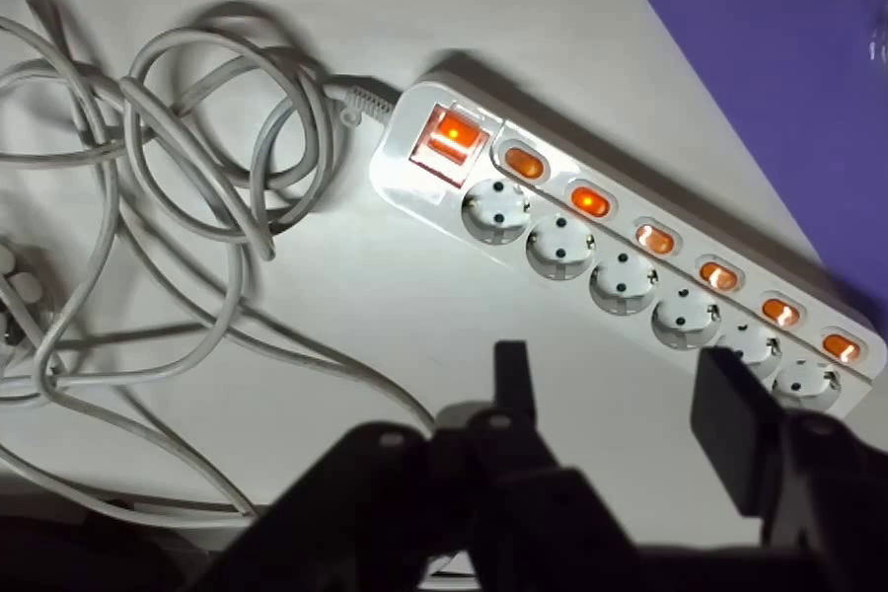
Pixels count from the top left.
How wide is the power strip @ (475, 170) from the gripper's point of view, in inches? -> Probably around 3 in.
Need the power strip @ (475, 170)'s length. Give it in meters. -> About 0.31 m, I think.
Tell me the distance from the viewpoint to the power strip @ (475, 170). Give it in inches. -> It's roughly 16 in from the lens.
